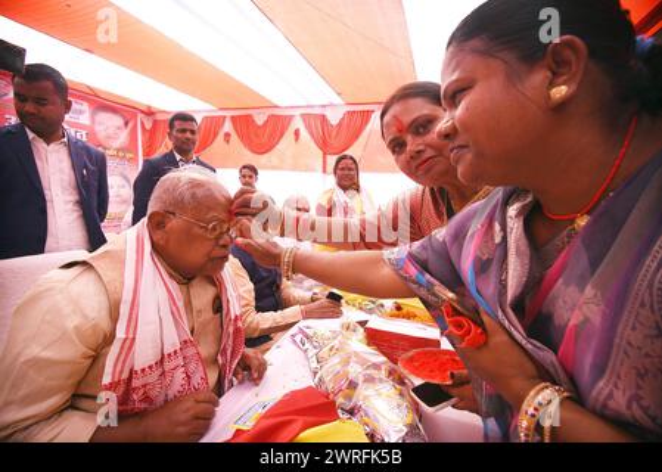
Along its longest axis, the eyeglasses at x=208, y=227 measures 16.1 cm.
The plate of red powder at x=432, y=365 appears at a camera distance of 76.9 cm.
